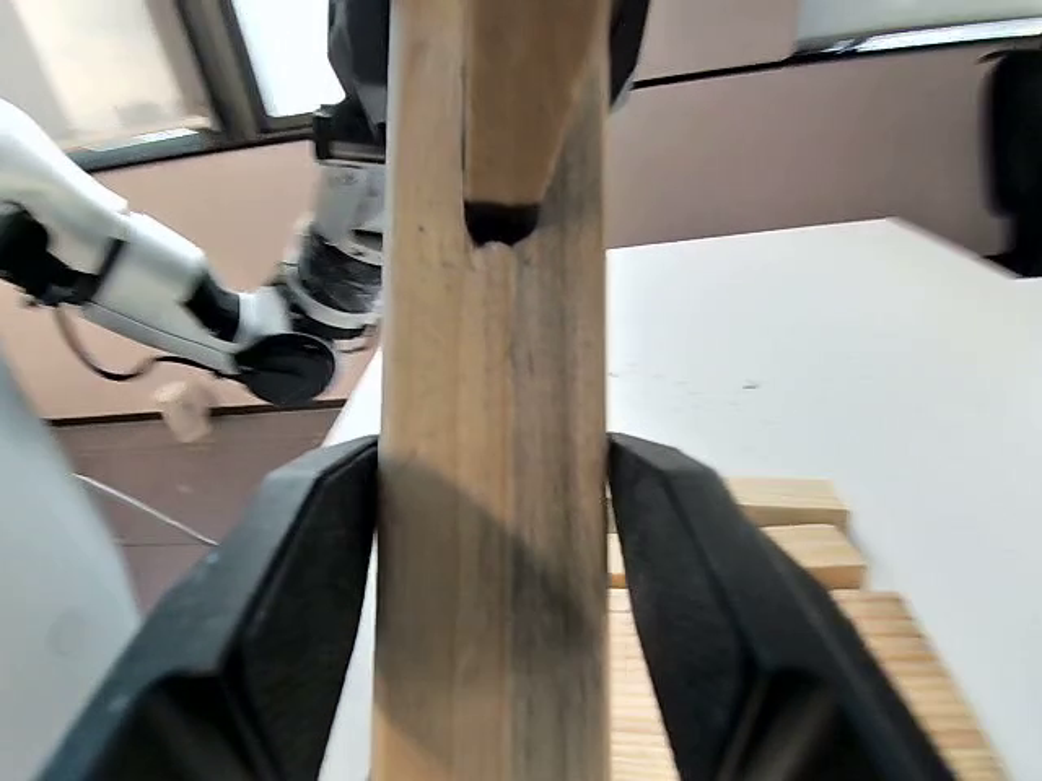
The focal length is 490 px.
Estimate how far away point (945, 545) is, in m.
0.307
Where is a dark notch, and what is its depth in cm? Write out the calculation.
Position in the image: (500, 220)
Edges: (467, 223), (537, 226)
Span in the image = √((537 - 467)² + (226 - 223)²) = 70 px
Actual span ≈ 1.3 cm
Depth = focal length × actual span / span in the image = 490 × 1.3 / 70 = 9.1 cm
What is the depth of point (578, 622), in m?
0.084
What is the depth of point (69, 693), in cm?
23.6
